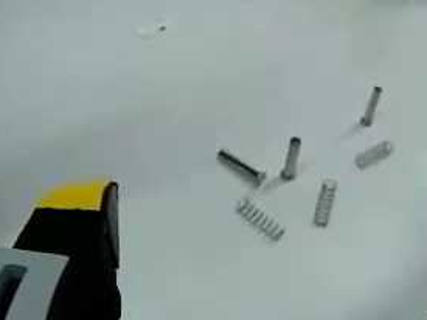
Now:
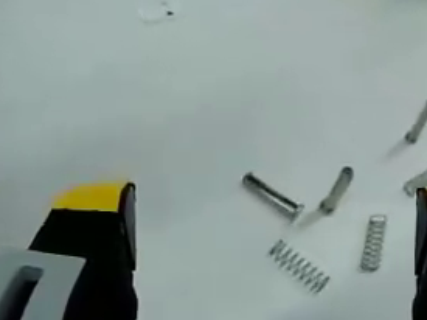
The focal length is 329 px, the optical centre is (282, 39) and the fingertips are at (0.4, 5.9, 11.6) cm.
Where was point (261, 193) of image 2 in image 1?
[231, 165]
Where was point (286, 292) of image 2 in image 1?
[248, 241]
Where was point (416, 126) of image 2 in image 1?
[369, 111]
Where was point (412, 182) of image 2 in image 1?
[363, 156]
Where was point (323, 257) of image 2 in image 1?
[281, 214]
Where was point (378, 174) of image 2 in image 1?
[333, 150]
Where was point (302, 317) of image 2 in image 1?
[260, 261]
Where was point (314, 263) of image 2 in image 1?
[272, 218]
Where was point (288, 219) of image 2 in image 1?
[254, 185]
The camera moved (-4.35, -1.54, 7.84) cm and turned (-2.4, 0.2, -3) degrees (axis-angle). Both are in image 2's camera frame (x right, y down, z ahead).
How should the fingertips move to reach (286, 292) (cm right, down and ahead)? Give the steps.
Match in image 1: (248, 241)
Lens distortion: too large to triangulate
Estimated depth ≈ 19.1 cm
Right of the camera ≈ 0.3 cm
Down from the camera ≈ 18.8 cm
Offset = (right, down, depth) - fingertips = (0.3, 18.8, 19.1) - (0.4, 5.9, 11.6) = (-0.1, 12.9, 7.5) cm
Between the fingers? no
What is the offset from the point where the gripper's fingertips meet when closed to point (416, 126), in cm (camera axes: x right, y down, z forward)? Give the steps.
Match in image 1: (369, 111)
Lens distortion: too large to triangulate
Estimated depth ≈ 33.4 cm
Right of the camera ≈ 15.0 cm
Down from the camera ≈ 9.7 cm
Offset = (right, down, depth) - fingertips = (15.0, 9.7, 33.4) - (0.4, 5.9, 11.6) = (14.6, 3.8, 21.8) cm
Between the fingers? no
